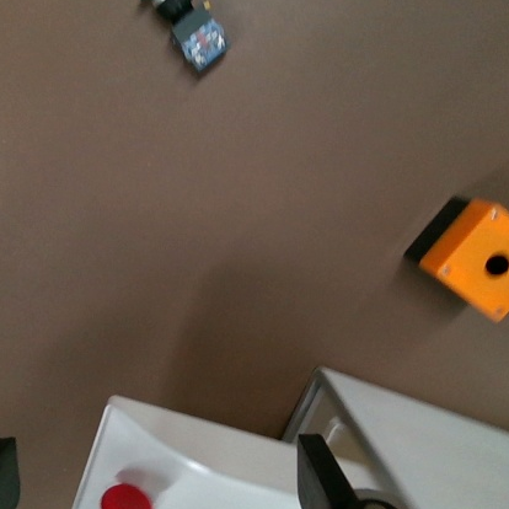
**Where does the red button at column 126, row 505 sit relative to the end effector, in its frame, along all three axes, in cm?**
left by 3.3 centimeters; down by 12.5 centimeters; forward by 15.7 centimeters

**sideways and vertical correction to aim the gripper at the orange box at column 486, row 256, in cm?**
right by 26.3 centimeters; up by 4.5 centimeters

**How far ahead of the fingertips, along the gripper's axis, is the orange box at column 486, row 256, in cm?**
23.8 centimeters

